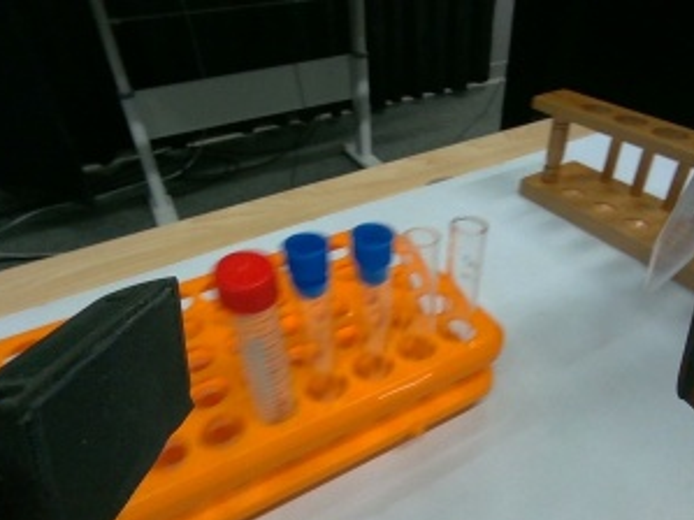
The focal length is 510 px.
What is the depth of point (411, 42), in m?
2.280
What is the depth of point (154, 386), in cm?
7.7
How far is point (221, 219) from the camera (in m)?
0.461
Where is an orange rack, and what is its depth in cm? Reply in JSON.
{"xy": [235, 465], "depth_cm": 18.8}
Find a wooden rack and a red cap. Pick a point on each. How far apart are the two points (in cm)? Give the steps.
Wooden rack: pixel (604, 205), depth ≈ 39.7 cm
Red cap: pixel (242, 270), depth ≈ 15.9 cm
Offset across the image ≈ 22.5 cm
Depth offset = 39.7 − 15.9 = 23.8 cm
Total distance = √(offset across the image² + depth offset²) = √(22.5² + 23.8²) = 32.8 cm
